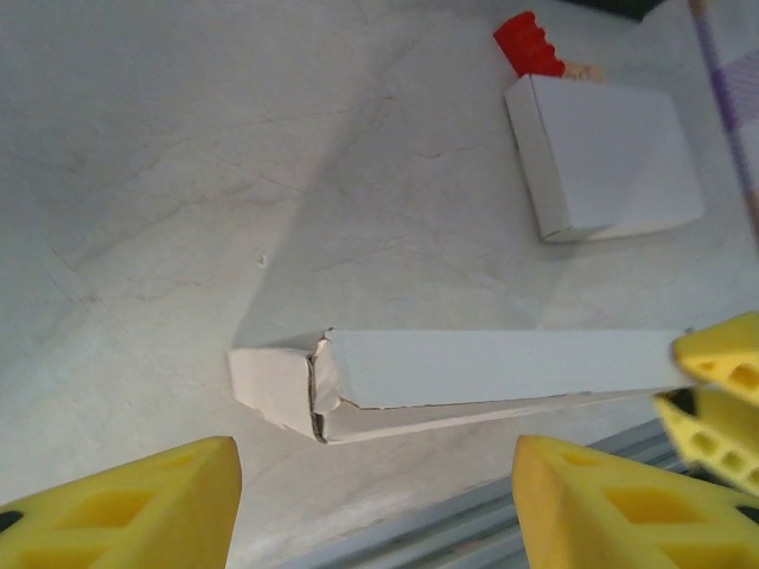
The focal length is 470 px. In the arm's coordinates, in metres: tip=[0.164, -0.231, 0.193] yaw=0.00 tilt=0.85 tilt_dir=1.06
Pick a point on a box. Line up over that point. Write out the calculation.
Box: at (370, 384)
Spot straight below the gripper: (213, 430)
Error right in the image ≈ 0.018 m
Error up in the image ≈ 0.018 m
Image right, in the arm's axes = (cos(yaw), sin(yaw)) = (cos(0.00), sin(0.00)) = (1.000, 0.000)
Image up, in the arm's axes = (-sin(yaw), cos(yaw)) = (0.000, 1.000)
Move = error right × image right + error up × image up = 0.018 × (1.000, 0.000) + 0.018 × (0.000, 1.000) = (0.018, 0.018) m
Target = tip + move = (0.164, -0.231) + (0.018, 0.018) = (0.182, -0.213) m
Length of the move = √(0.018² + 0.018²) = 0.025 m
Already lined up (within 0.02 m)? 0.025 ≥ 0.02, so no
